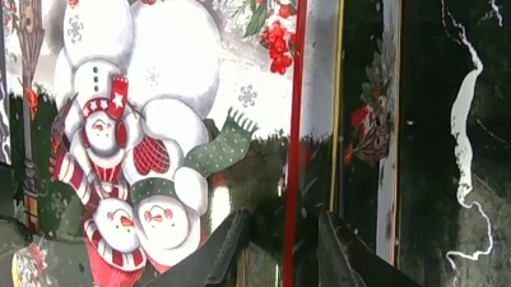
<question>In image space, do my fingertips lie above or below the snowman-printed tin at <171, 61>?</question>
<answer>In the photo, the fingertips are below the snowman-printed tin at <171, 61>.</answer>
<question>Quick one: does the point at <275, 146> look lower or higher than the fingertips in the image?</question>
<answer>In the image, the point at <275, 146> appears higher than the fingertips.</answer>
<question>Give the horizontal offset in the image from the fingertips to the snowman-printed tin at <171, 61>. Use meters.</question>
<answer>Around 0.036 meters to the left.</answer>
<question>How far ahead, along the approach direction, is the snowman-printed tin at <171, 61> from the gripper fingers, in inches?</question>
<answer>1.8 inches ahead.</answer>
